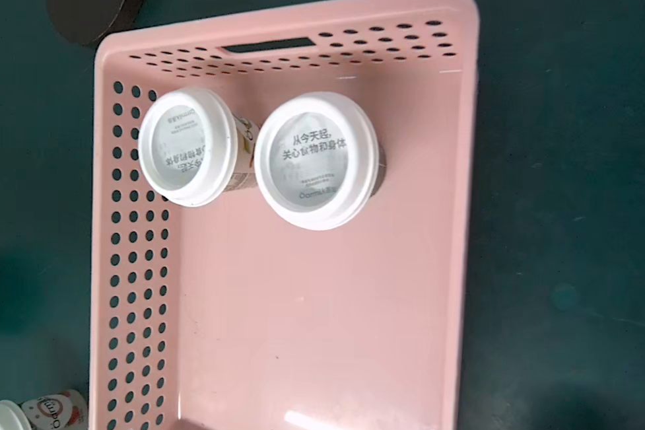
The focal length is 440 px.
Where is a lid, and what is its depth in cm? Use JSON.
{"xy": [319, 140], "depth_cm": 24.5}
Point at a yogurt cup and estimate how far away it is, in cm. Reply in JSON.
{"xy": [195, 146], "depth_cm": 28.4}
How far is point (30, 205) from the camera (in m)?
0.495
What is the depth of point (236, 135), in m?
0.274
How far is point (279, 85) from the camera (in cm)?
33.2
